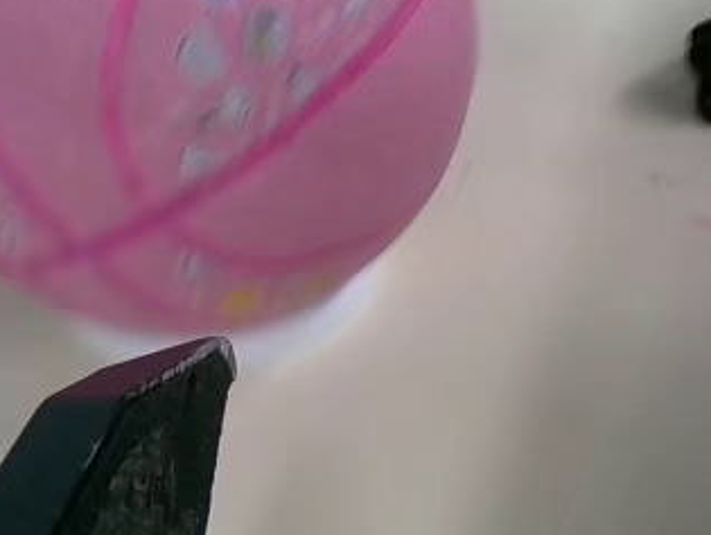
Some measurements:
* **point x=350, y=129 range from camera:** 20.2 centimeters
* **sensor-to-point x=233, y=132 distance:** 18.7 centimeters
* **point x=522, y=369 camera depth:** 27.0 centimeters
* **point x=23, y=159 depth:** 19.2 centimeters
* **estimated depth of point x=57, y=231:** 20.3 centimeters
* **range to point x=86, y=463:** 6.8 centimeters
